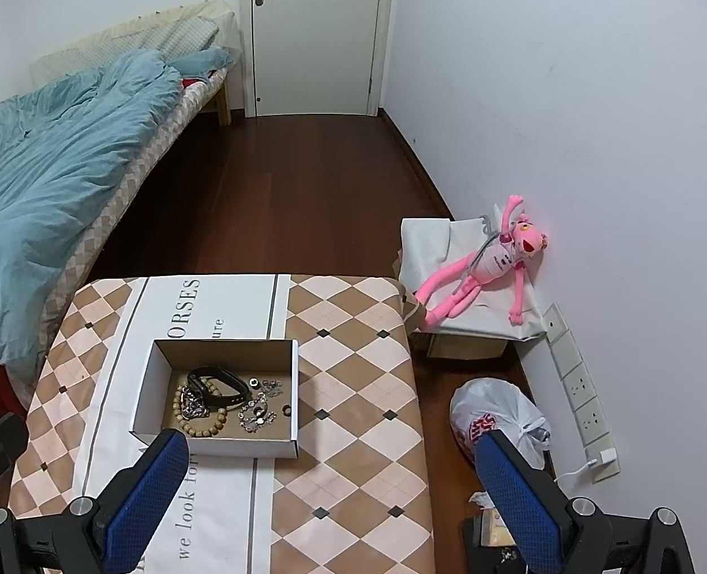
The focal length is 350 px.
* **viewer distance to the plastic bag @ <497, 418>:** 696 millimeters
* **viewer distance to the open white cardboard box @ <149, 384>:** 337 millimeters
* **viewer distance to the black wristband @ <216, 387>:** 401 millimeters
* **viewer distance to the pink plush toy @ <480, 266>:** 894 millimeters
